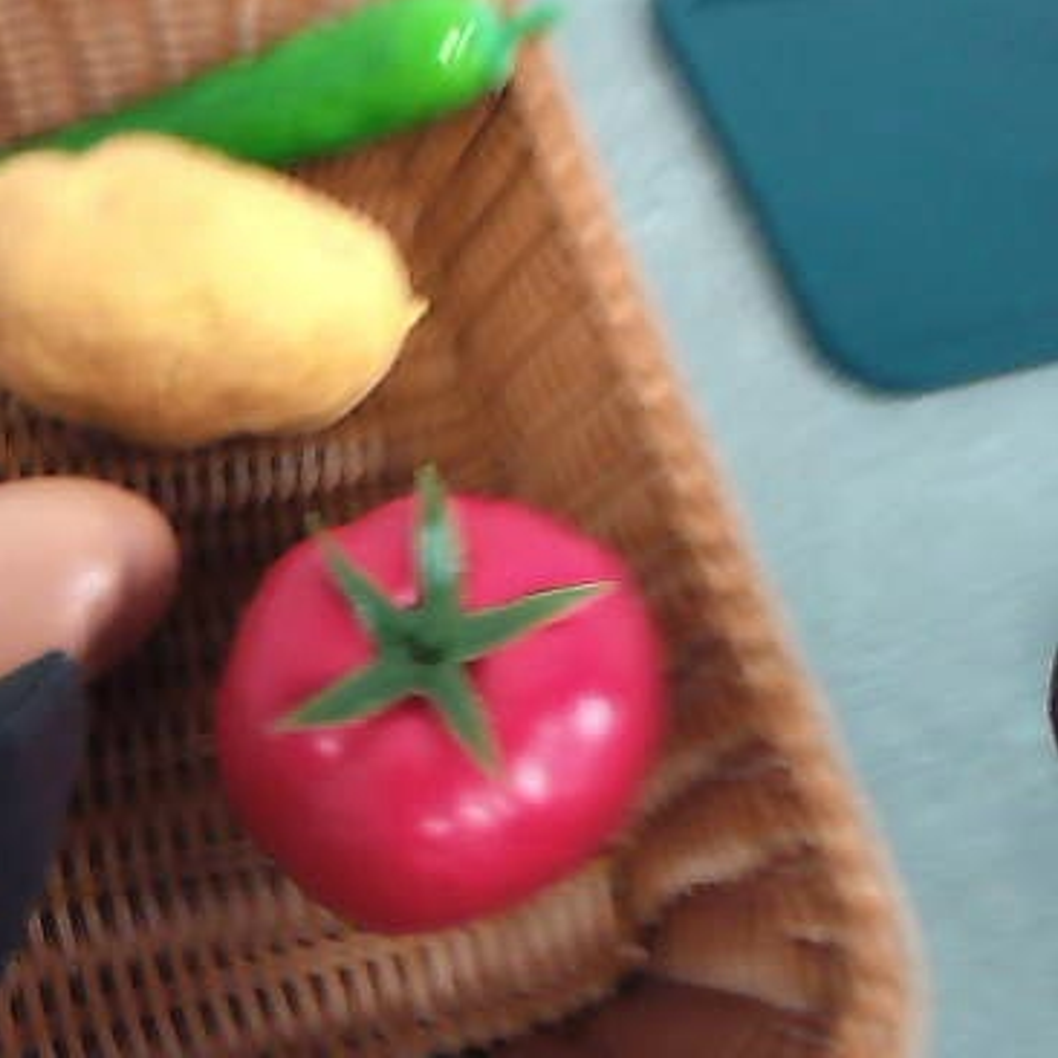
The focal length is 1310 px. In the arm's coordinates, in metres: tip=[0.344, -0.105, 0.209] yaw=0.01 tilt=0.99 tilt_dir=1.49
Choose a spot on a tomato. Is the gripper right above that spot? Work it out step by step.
Tomato: pixel (440, 695)
Spot straight below the gripper: (470, 1016)
Gap right in the image ≈ -0.012 m
Gap up in the image ≈ 0.036 m
Image right, in the arm's axes = (cos(yaw), sin(yaw)) = (cos(0.01), sin(0.01)) = (1.000, 0.010)
Image up, in the arm's axes = (-sin(yaw), cos(yaw)) = (-0.010, 1.000)
Move = gap right * image right + gap up * image up = -0.012 * (1.000, 0.010) + 0.036 * (-0.010, 1.000) = (-0.012, 0.036) m
New position = tip + move = (0.344, -0.105) + (-0.012, 0.036) = (0.332, -0.069) m
Distance to move = sqrt((-0.012)^2 + 0.036^2) = 0.038 m
Lined up (within 0.02 m)? 0.038 >= 0.02, so no
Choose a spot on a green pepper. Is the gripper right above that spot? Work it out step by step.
Green pepper: pixel (426, 47)
Spot straight below the gripper: (470, 1016)
Gap right in the image ≈ -0.022 m
Gap up in the image ≈ 0.188 m
Image right, in the arm's axes = (cos(yaw), sin(yaw)) = (cos(0.01), sin(0.01)) = (1.000, 0.010)
Image up, in the arm's axes = (-sin(yaw), cos(yaw)) = (-0.010, 1.000)
Move = gap right * image right + gap up * image up = -0.022 * (1.000, 0.010) + 0.188 * (-0.010, 1.000) = (-0.024, 0.188) m
New position = tip + move = (0.344, -0.105) + (-0.024, 0.188) = (0.320, 0.083) m
Distance to move = sqrt((-0.024)^2 + 0.188^2) = 0.190 m
Lined up (within 0.02 m)? 0.190 >= 0.02, so no
